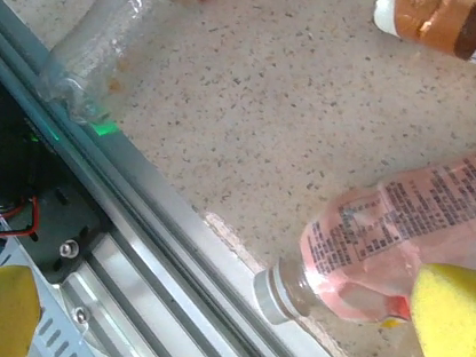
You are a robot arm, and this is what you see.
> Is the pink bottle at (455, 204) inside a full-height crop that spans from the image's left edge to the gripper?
no
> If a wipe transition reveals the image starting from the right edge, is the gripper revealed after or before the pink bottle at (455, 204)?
after
